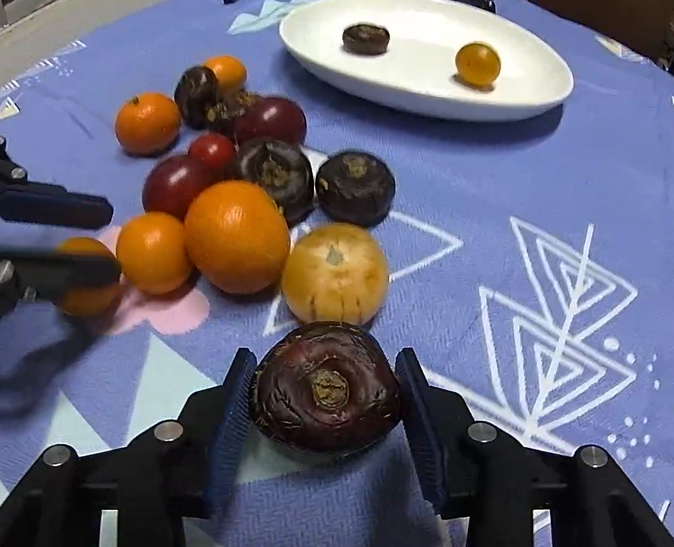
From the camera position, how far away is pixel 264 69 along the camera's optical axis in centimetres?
29.6

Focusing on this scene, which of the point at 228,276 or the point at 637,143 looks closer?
the point at 228,276

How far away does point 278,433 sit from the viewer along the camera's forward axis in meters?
0.101

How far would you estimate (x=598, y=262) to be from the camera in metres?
0.180

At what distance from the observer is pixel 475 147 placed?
0.234 metres

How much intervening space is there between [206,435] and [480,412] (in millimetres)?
104

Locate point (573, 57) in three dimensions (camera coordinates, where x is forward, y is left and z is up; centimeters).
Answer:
(36.2, -29.6, 26.4)

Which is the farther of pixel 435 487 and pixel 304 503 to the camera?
pixel 304 503

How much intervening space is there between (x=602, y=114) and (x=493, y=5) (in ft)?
0.871

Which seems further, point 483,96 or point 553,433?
point 483,96

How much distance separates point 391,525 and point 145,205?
174 millimetres

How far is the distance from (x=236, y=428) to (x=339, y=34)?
1.165 feet

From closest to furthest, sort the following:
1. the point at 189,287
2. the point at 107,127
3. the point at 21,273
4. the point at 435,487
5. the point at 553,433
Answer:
the point at 435,487 < the point at 21,273 < the point at 553,433 < the point at 189,287 < the point at 107,127

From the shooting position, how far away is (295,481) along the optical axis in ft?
0.396

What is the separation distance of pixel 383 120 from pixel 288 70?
107 mm

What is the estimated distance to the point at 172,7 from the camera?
441 mm

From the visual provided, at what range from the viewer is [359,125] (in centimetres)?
24.4

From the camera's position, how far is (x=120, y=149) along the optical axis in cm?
23.0

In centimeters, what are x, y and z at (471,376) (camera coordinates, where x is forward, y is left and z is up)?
(14.6, -5.4, -4.1)

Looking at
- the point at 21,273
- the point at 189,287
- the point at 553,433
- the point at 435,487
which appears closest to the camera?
the point at 435,487

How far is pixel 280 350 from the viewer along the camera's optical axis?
112 mm

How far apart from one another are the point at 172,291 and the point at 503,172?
199mm

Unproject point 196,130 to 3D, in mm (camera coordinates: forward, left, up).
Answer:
(241, 96, 97)
